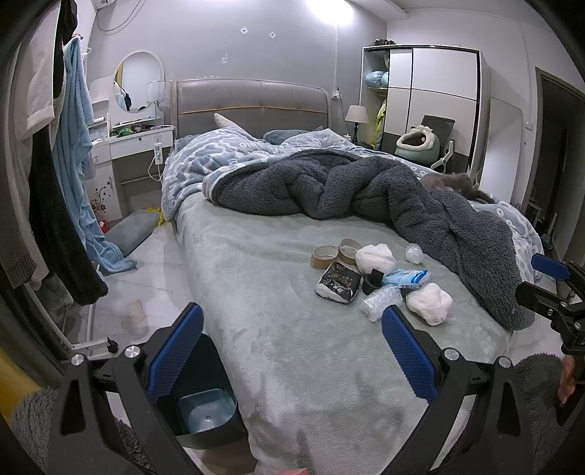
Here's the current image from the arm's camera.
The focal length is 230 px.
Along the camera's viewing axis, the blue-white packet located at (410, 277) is 0.30 m out.
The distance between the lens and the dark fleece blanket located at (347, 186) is 0.52 m.
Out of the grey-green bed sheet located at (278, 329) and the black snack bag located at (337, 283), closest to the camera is the grey-green bed sheet.
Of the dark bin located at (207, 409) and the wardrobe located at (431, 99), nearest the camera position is the dark bin.
